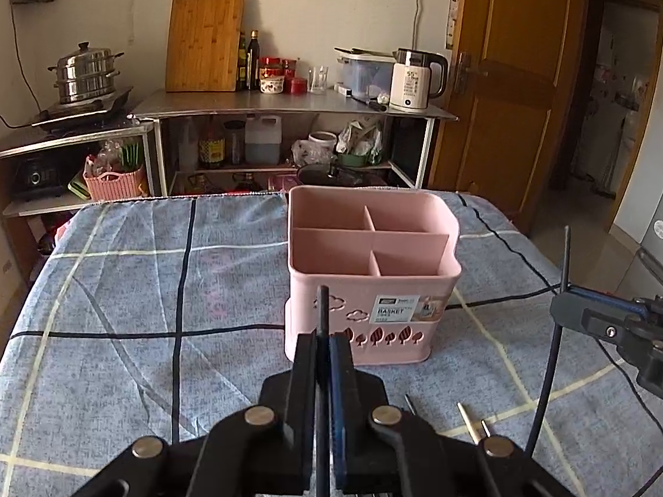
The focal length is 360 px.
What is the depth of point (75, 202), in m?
1.114
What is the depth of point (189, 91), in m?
1.354
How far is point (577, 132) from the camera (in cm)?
260.4
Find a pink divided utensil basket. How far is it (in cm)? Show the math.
Position in the image: (382, 250)
Edges: (371, 364), (376, 190)
Size in pixels = sqrt((376 - 371)^2 + (364 - 190)^2) = 174 px
Actual size ≈ 16.9 cm
Depth = focal length * actual size / size in pixels = 360 * 16.9 / 174 = 35.0 cm
